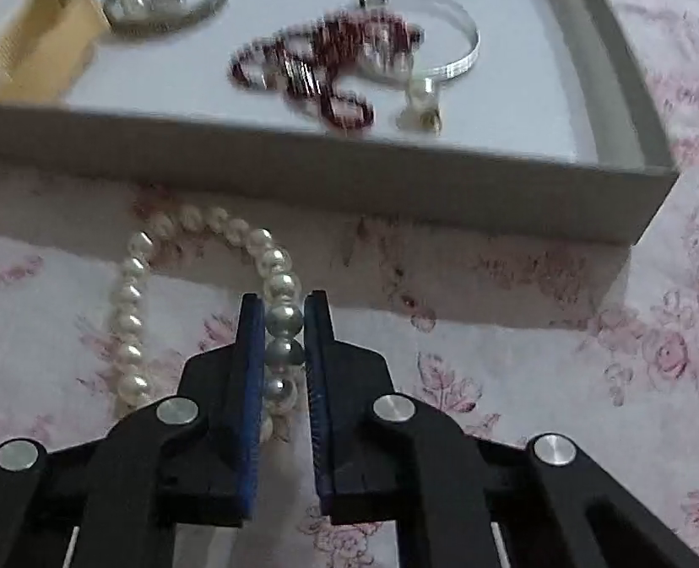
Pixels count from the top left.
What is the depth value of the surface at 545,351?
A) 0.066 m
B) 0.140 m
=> B)
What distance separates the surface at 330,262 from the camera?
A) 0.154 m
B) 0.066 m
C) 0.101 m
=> A)
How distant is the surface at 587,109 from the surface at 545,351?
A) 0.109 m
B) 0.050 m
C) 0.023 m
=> A)
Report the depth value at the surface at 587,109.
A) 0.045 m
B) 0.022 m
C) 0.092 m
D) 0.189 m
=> D)
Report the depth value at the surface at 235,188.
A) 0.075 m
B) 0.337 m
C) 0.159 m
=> C)
